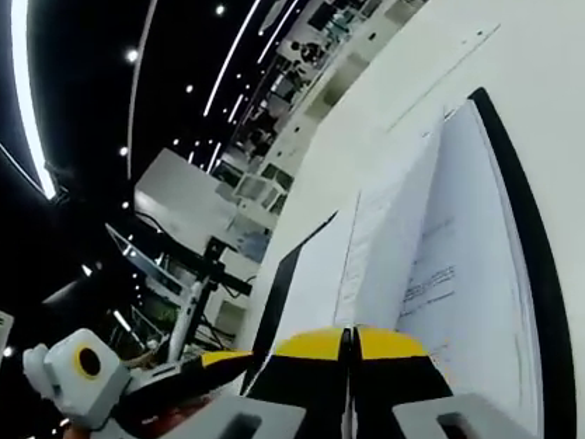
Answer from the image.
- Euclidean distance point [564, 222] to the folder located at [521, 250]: 0.030 m
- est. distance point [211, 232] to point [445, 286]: 4.528 m
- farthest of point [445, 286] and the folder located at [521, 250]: point [445, 286]
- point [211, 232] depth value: 4.482 m
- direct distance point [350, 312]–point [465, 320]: 0.128 m
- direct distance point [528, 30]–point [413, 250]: 0.266 m
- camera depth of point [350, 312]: 0.257 m
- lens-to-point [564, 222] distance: 0.107 m
